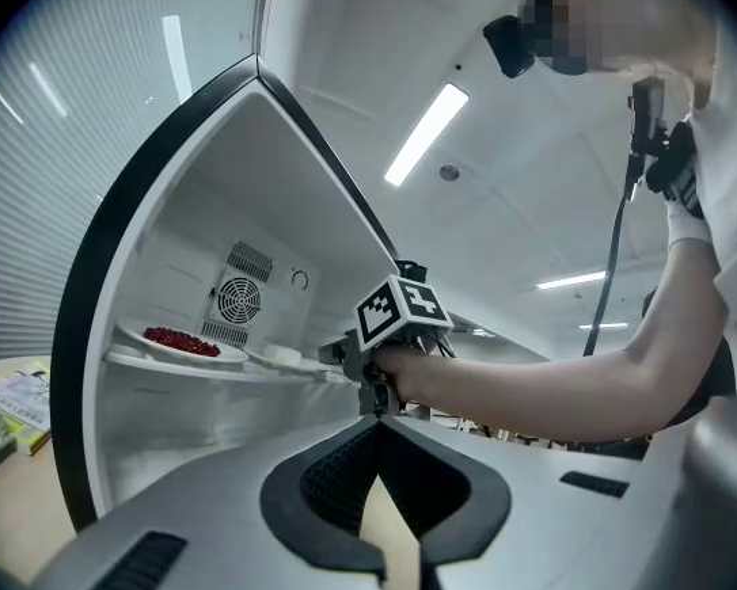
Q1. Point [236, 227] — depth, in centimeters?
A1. 32.5 centimeters.

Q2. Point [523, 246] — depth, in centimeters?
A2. 316.9 centimeters.

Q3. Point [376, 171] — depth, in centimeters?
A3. 275.1 centimeters.

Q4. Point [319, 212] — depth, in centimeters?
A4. 28.6 centimeters.

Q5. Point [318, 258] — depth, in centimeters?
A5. 43.6 centimeters.

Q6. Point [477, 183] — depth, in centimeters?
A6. 262.2 centimeters.

